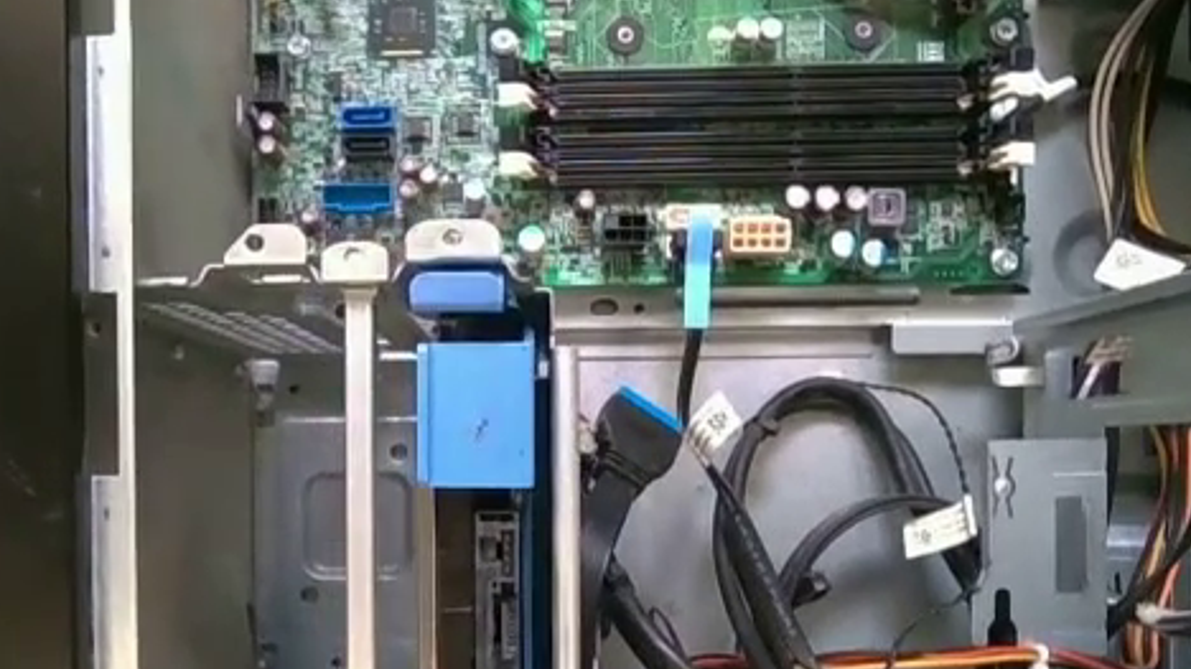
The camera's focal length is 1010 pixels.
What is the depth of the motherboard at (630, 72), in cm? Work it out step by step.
True size ≈ 22.9 cm
Edge pixels: (255, 72), (1001, 72)
Size in the image = 1001 − 255 = 746 px
Distance from the camera = focal length × true size / size in the image = 1010 × 22.9 / 746 = 31.0 cm
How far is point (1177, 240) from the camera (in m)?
0.32
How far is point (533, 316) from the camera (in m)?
0.19
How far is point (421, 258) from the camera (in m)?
0.18
